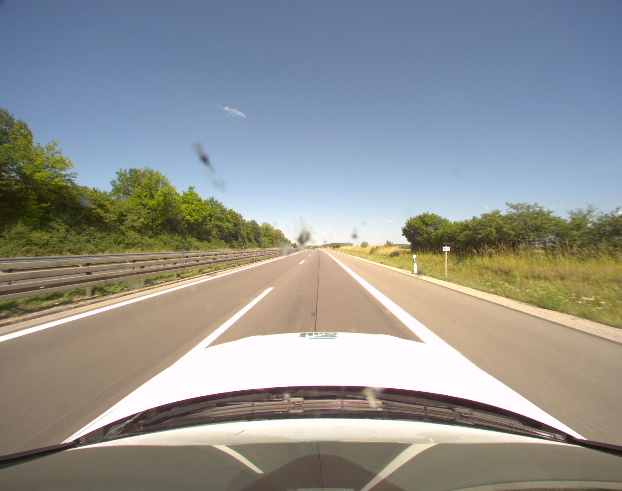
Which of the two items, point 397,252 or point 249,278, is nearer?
point 249,278

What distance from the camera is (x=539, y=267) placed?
333 inches

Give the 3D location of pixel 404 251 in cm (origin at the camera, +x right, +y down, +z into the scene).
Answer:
(1023, 80, 2680)

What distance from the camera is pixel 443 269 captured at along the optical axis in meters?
13.7

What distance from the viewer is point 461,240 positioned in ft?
51.9

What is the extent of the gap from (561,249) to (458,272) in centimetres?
399

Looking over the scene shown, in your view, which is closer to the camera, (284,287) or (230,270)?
(284,287)

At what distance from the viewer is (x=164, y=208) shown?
126 ft

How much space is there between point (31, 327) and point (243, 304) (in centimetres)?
398

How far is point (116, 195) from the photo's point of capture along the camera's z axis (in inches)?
1397

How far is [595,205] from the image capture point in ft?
29.8

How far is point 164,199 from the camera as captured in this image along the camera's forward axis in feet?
124

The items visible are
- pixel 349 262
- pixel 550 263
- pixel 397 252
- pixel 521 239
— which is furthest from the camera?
pixel 397 252

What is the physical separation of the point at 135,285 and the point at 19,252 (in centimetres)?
2038

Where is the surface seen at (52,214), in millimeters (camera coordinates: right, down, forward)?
(-26280, -2894, 23292)

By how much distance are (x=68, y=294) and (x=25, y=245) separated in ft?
73.3

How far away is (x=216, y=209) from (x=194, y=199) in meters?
11.1

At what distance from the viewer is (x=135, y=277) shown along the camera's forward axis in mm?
8100

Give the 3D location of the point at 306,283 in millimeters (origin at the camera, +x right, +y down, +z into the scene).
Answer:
(-357, 1616, 9595)

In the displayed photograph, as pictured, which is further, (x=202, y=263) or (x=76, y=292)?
(x=202, y=263)

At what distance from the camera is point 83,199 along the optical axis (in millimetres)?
26199

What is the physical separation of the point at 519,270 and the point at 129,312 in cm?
1300

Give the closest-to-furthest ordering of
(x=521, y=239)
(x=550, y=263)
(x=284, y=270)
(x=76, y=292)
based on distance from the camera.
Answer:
1. (x=76, y=292)
2. (x=550, y=263)
3. (x=521, y=239)
4. (x=284, y=270)
